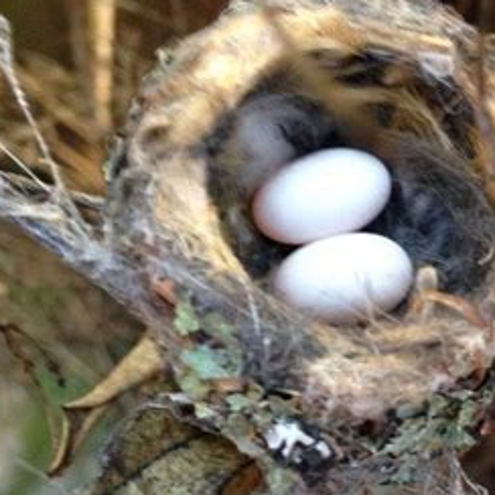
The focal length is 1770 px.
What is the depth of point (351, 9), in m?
0.152
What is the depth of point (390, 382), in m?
0.138
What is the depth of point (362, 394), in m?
0.137
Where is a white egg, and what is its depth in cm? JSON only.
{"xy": [321, 195], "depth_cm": 16.6}
